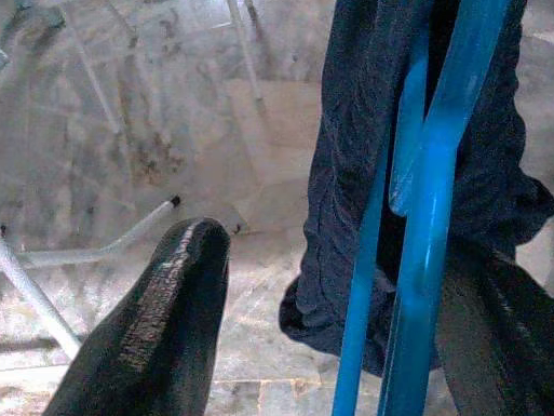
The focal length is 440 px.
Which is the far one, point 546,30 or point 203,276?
point 546,30

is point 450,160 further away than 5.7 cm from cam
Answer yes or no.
yes

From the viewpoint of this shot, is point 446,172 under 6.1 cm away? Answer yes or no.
no

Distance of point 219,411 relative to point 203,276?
~81.5 cm

